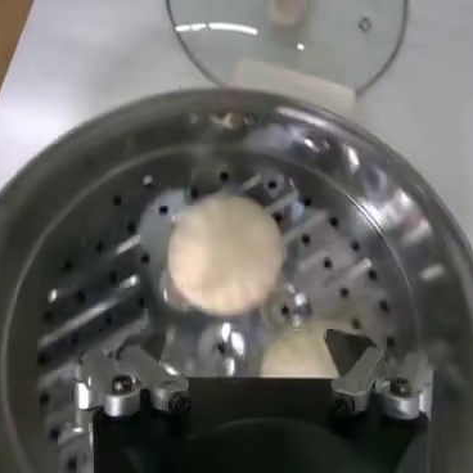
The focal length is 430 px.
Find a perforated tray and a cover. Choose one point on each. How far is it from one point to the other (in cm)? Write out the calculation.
Perforated tray: at (100, 315), depth ≈ 28.3 cm
Cover: at (287, 32), depth ≈ 48.9 cm
Gap across the image ≈ 32.8 cm
Depth gap = 48.9 - 28.3 = 20.6 cm
Distance = √(gap across the image² + depth gap²) = √(32.8² + 20.6²) = 38.7 cm
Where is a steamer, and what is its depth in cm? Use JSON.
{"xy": [4, 271], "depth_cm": 25.3}
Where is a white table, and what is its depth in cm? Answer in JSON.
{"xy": [88, 58], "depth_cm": 47.6}
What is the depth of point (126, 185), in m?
0.30
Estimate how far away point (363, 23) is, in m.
0.50
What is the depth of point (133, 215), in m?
0.29
